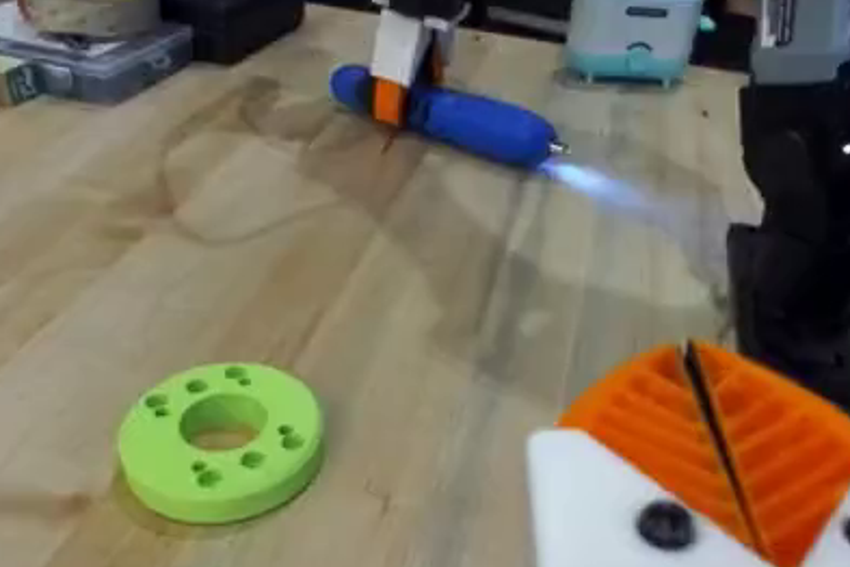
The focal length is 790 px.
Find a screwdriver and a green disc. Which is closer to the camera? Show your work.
Screwdriver: at (485, 124), depth ~ 63.4 cm
Green disc: at (221, 427), depth ~ 37.5 cm
Comparison: 37.5 < 63.4
Answer: green disc
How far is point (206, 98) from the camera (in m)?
0.686
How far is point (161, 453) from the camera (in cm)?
33.7
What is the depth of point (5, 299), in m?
0.440
